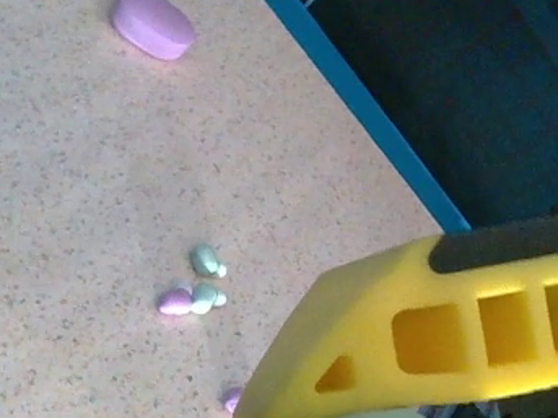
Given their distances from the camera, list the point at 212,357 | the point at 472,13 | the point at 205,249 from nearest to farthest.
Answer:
1. the point at 212,357
2. the point at 205,249
3. the point at 472,13

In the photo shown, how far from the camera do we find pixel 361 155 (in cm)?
61.8

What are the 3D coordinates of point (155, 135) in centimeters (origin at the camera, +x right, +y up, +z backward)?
(-8.6, 5.1, -47.1)

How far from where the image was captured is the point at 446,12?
0.620m

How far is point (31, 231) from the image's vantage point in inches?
14.93

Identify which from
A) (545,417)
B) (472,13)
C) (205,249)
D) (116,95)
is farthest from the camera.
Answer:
(472,13)

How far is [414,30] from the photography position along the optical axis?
64.5 cm

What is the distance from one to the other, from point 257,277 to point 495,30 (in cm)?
34.2

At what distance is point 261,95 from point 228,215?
13.9cm

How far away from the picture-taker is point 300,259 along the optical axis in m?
0.497

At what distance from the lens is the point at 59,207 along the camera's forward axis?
1.305ft

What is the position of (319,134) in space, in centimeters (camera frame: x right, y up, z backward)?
(3.9, 6.8, -59.2)

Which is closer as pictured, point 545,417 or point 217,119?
point 545,417

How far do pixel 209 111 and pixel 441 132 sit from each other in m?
0.275

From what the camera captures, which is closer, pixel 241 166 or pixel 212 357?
pixel 212 357

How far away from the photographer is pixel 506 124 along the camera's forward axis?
24.82 inches

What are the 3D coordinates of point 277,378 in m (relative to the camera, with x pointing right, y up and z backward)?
(0.000, -0.025, -0.092)

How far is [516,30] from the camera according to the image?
0.591 meters

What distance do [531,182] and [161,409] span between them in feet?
1.480

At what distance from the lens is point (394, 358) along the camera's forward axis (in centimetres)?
8.8

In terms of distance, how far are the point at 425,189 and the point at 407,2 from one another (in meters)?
0.190

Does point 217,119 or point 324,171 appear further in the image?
point 324,171

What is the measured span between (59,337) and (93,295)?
34 millimetres
